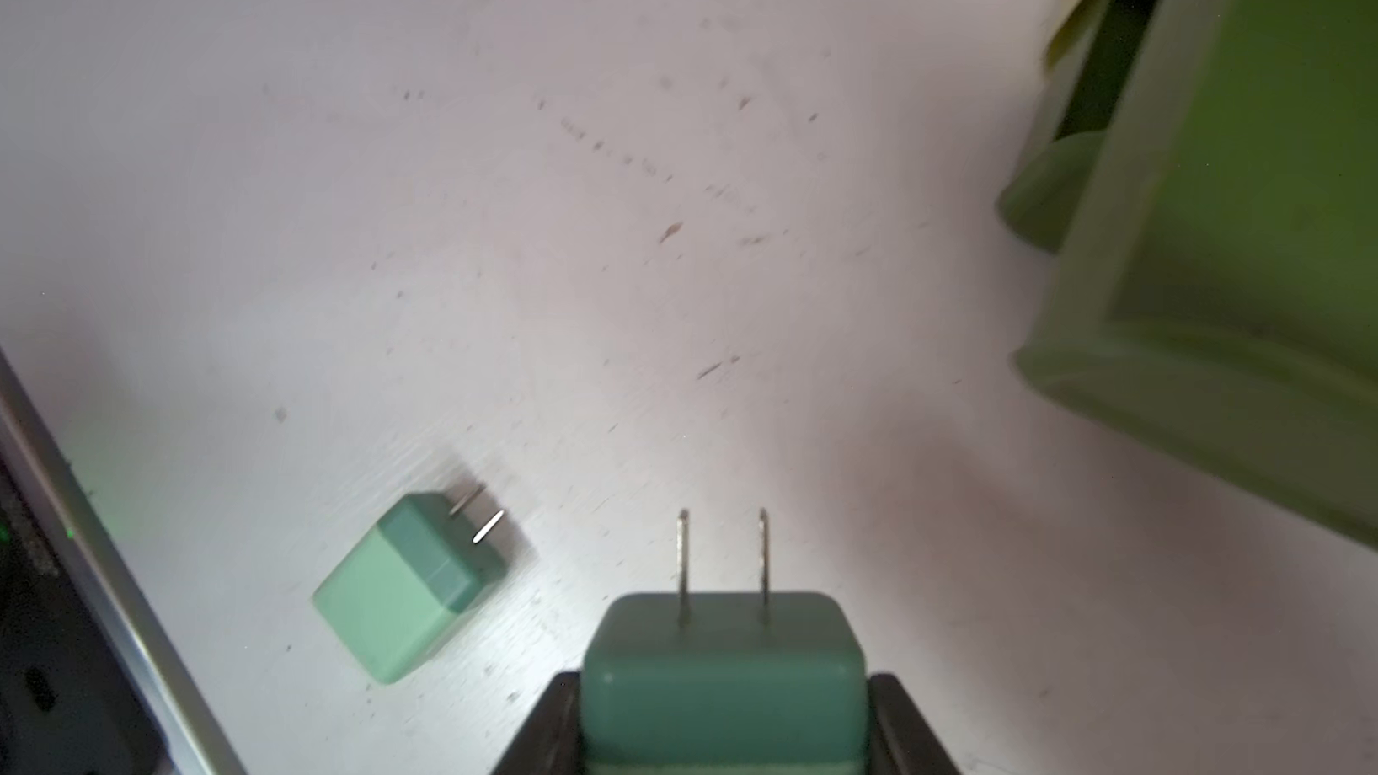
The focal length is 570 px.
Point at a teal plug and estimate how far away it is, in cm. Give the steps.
Position in the image: (721, 699)
Endpoints: (580, 701), (867, 701)
Span in pixels = 867 - 580 = 287 px
Actual span: about 3.8 cm
Depth = focal length * actual span / span in pixels = 570 * 3.8 / 287 = 7.5 cm
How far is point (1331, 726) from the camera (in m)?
0.204
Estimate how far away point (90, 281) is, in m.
0.217
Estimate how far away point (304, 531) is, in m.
0.205
